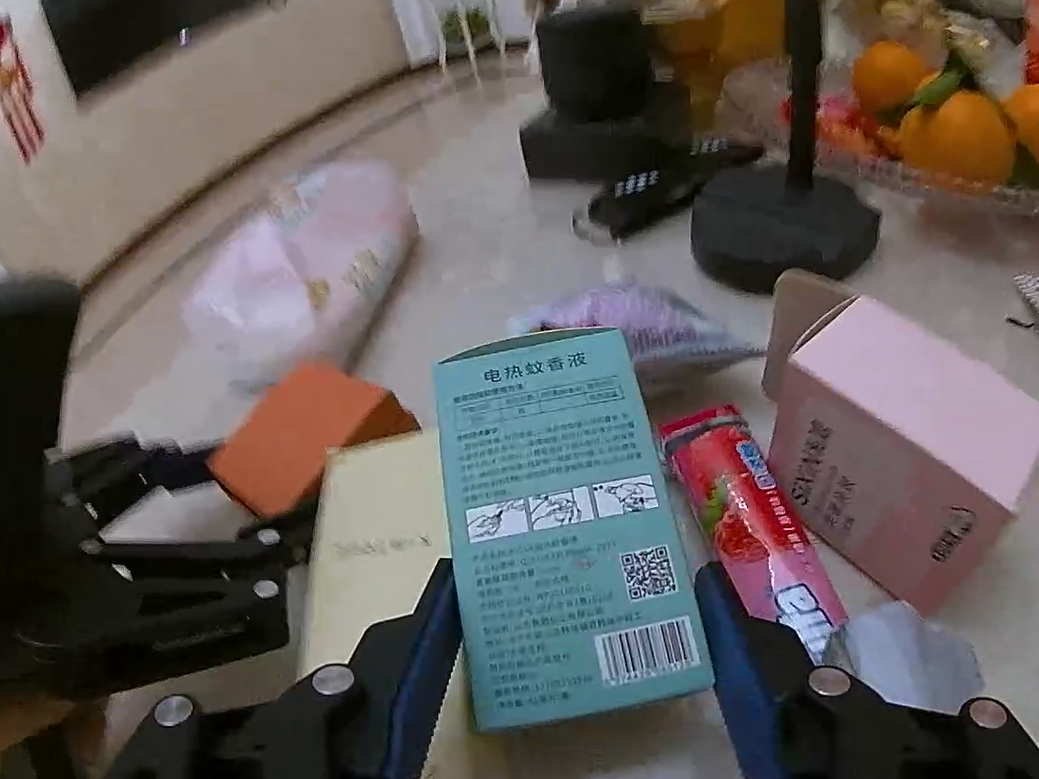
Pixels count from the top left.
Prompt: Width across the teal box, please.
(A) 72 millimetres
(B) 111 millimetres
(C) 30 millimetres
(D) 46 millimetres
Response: (D) 46 millimetres

